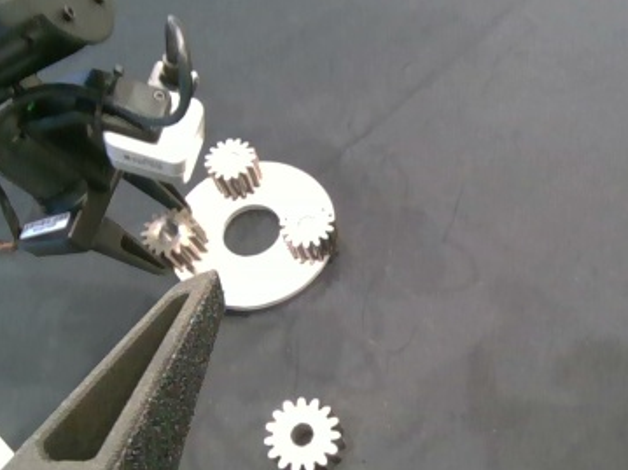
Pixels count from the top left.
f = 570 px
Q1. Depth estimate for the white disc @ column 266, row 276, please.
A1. roughly 45.1 cm

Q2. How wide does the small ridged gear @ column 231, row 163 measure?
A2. roughly 4.0 cm

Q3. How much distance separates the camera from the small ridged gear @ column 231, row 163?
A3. roughly 45.3 cm

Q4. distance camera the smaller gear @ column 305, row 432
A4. roughly 40.5 cm

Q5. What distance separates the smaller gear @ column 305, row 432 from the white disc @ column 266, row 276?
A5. roughly 12.8 cm

